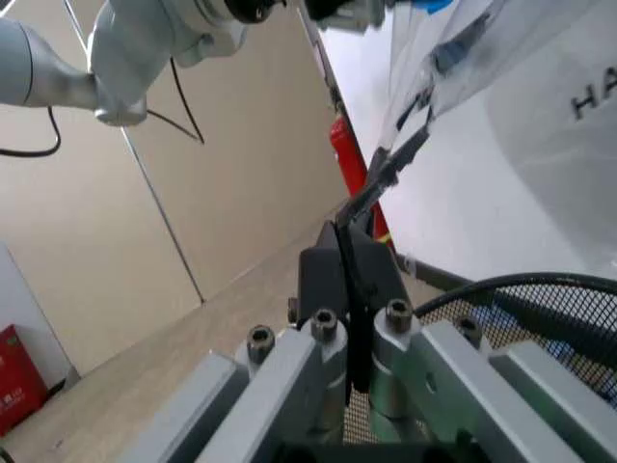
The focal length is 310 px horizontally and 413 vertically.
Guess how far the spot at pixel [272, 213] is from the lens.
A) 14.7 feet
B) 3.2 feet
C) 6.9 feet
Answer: C
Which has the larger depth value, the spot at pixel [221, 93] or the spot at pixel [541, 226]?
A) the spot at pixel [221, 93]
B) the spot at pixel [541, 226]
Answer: A
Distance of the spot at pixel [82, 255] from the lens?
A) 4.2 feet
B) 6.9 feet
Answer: B
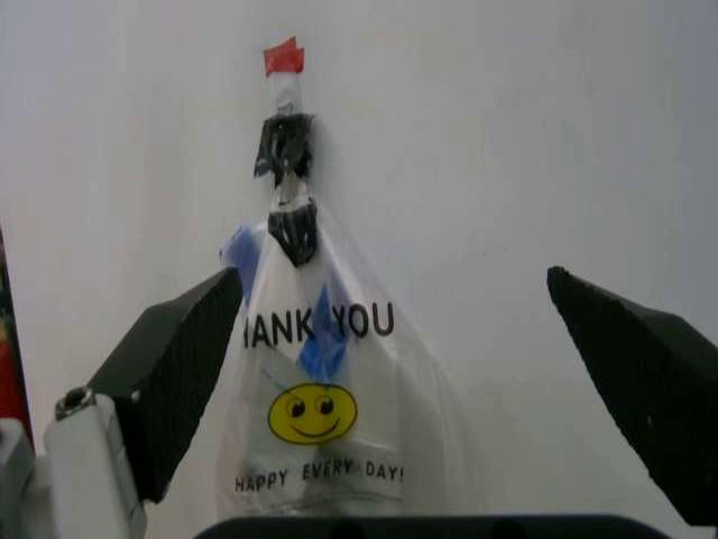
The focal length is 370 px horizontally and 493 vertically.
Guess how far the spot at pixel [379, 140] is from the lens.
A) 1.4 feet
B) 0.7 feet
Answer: A
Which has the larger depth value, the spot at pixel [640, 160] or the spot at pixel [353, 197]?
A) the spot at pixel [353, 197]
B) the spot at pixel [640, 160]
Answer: A
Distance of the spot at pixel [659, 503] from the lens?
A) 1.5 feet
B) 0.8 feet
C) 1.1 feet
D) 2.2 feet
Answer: C
